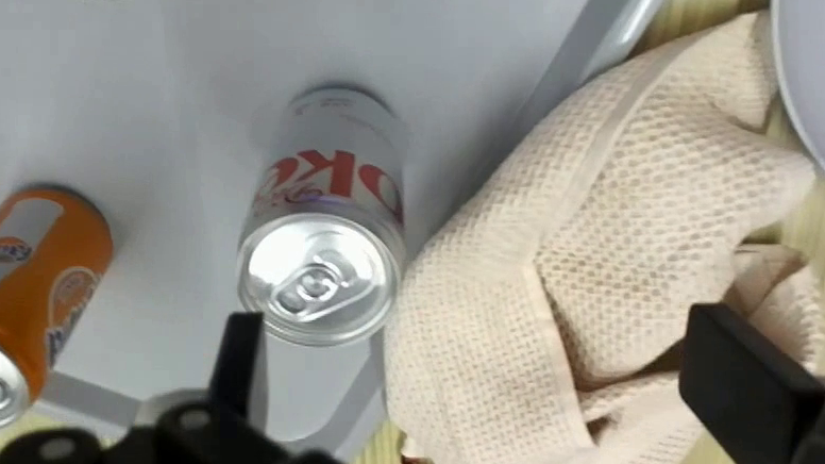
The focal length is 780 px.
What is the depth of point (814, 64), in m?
0.298
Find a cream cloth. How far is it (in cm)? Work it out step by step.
Location: (556, 282)
Opposite edges: (417, 452), (790, 151)
Size in the image = √((790 - 417)² + (452 - 151)²) = 479 px
True size ≈ 21.4 cm
Distance from the camera = focal length × true size / size in the image = 780 × 21.4 / 479 = 34.8 cm
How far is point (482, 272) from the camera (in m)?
0.333
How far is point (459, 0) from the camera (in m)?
0.300
